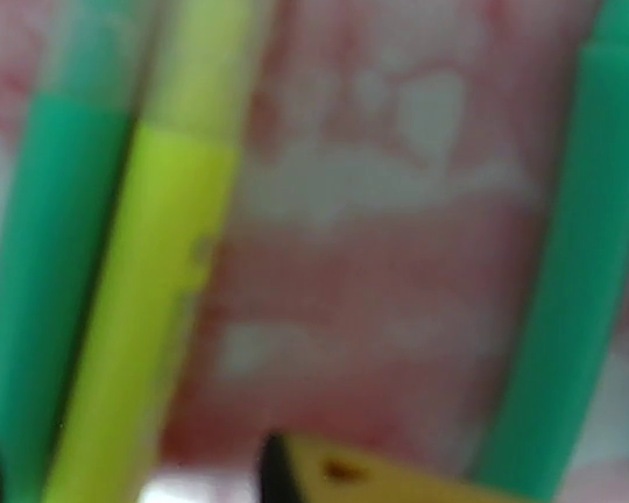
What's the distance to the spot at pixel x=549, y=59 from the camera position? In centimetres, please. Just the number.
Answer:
12.0
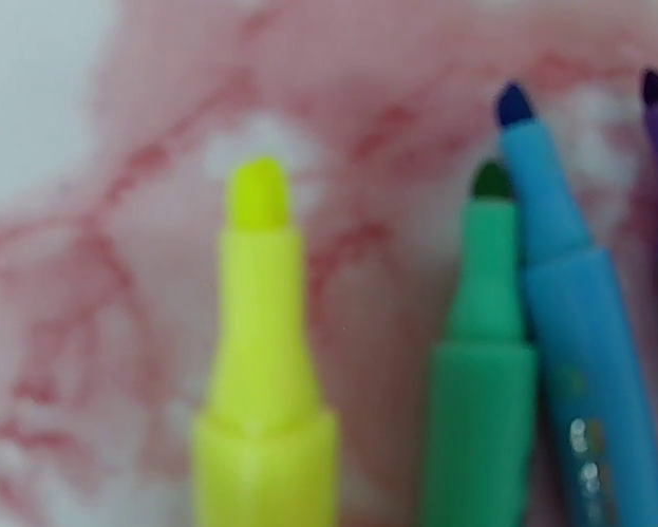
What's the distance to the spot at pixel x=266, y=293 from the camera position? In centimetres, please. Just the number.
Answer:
6.7
